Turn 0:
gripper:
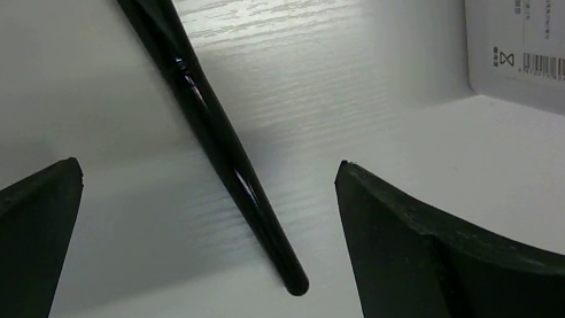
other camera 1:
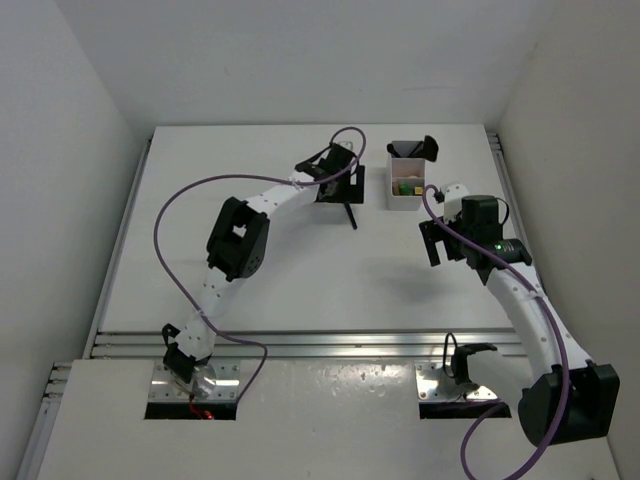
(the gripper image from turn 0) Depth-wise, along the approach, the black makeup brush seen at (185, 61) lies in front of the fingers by 1.5 inches.
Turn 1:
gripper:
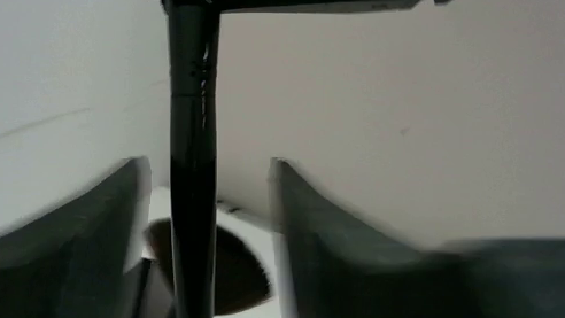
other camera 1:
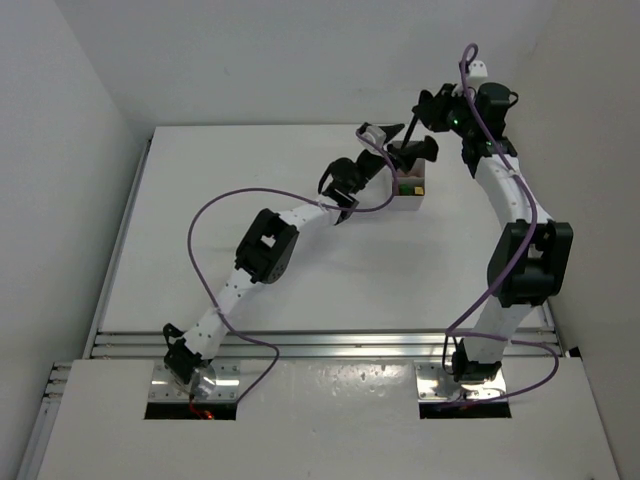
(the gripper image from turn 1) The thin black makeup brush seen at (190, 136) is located 1.1 inches from the end effector's fingertips.
